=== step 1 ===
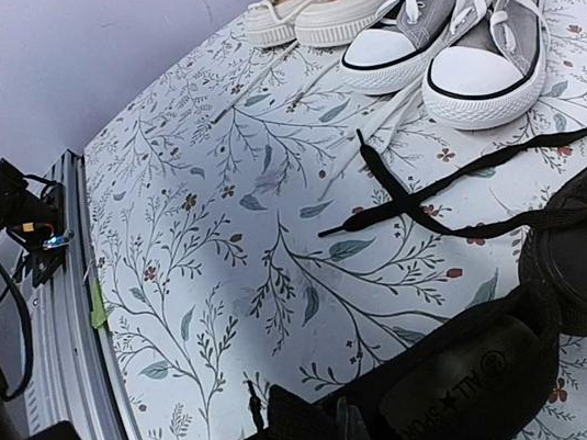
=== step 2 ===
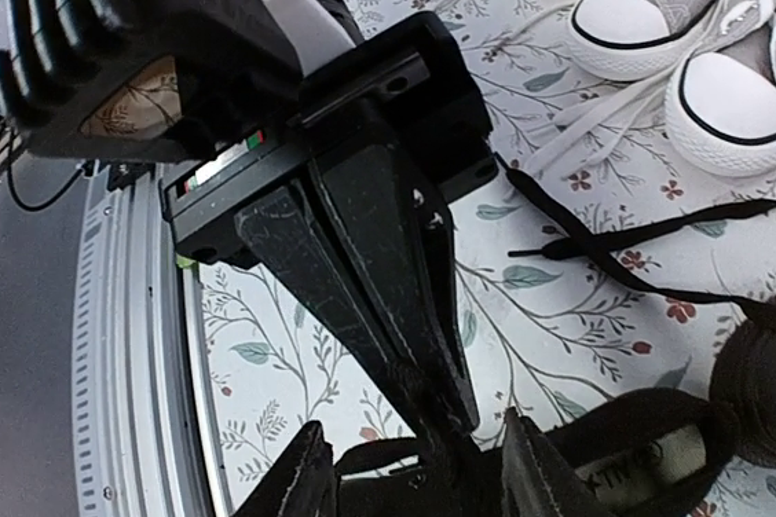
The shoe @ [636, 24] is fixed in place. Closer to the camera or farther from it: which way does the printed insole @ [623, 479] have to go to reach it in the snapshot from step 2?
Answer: Farther
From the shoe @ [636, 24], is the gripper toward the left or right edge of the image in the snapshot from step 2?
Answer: Left
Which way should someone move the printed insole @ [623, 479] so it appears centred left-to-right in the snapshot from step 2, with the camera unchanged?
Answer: Left
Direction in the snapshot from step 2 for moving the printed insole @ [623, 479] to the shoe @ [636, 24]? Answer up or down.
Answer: Up
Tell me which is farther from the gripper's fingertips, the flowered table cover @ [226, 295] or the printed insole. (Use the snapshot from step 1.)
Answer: The flowered table cover
